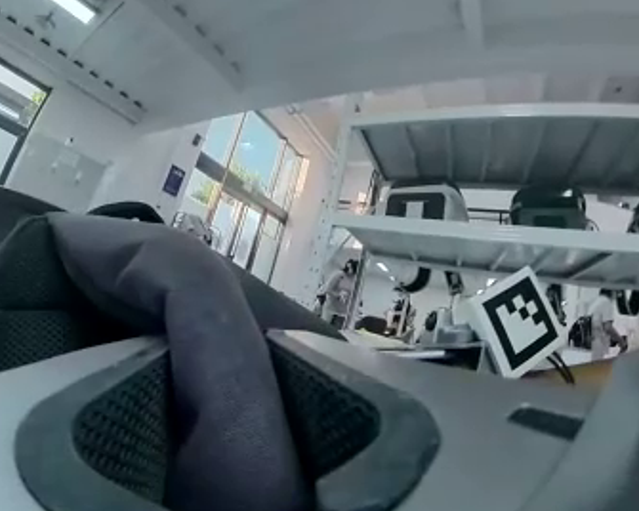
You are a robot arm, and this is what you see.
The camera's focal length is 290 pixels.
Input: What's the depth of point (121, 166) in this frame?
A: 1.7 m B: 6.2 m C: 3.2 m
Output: C: 3.2 m
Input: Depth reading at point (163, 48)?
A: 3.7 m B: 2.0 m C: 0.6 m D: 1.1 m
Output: B: 2.0 m
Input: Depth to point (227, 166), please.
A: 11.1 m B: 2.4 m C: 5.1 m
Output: C: 5.1 m
